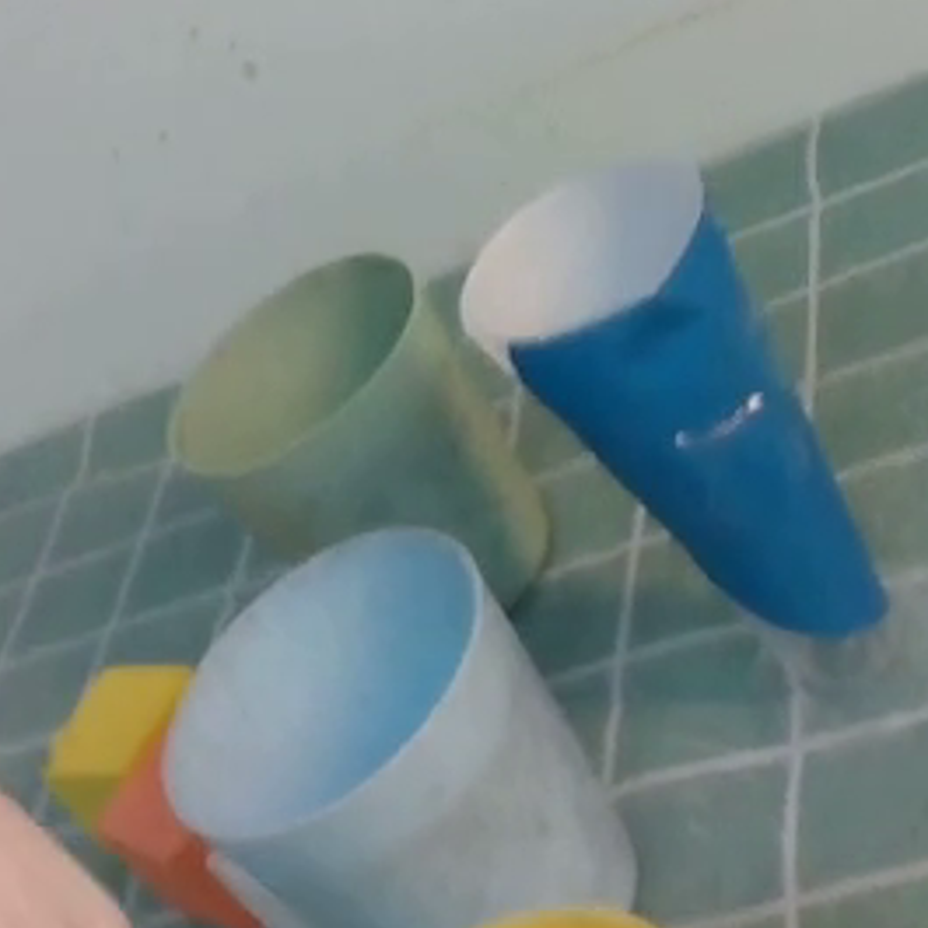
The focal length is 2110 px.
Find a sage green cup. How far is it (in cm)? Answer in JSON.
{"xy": [351, 414], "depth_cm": 51.5}
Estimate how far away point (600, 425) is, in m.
0.42
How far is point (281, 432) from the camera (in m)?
0.59
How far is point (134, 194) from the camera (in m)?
0.75
